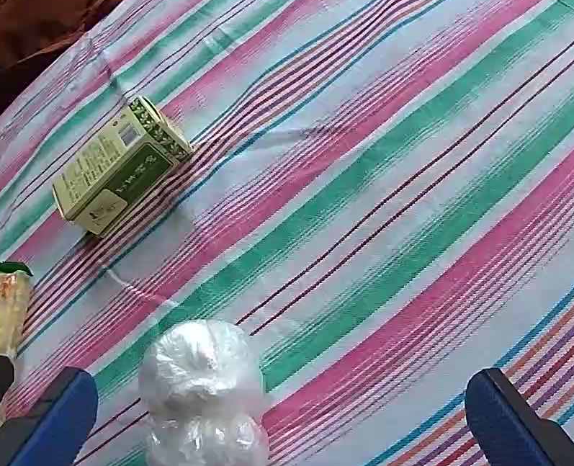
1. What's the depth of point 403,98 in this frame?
Approximately 0.197 metres.
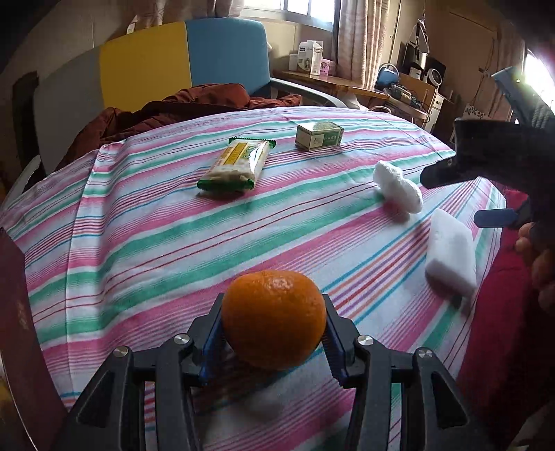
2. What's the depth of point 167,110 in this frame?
Approximately 0.393 metres.
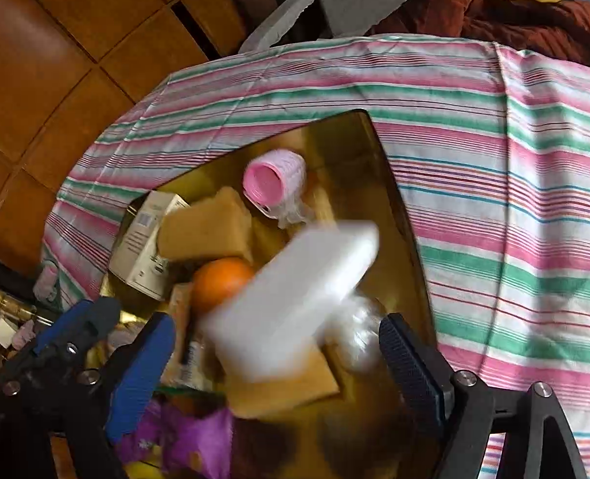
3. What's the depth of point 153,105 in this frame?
Approximately 0.591 metres.
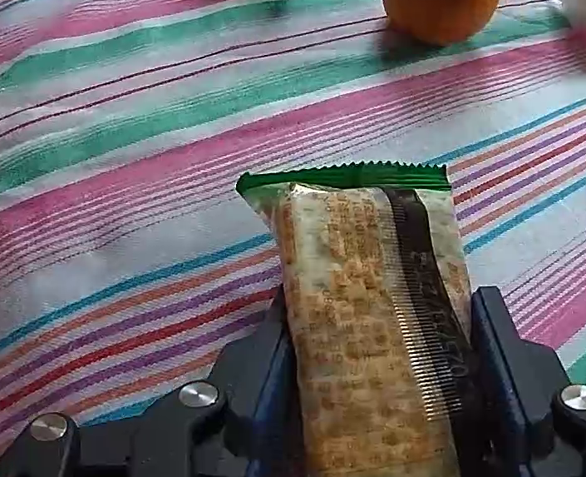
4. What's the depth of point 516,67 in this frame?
Approximately 0.197 metres.
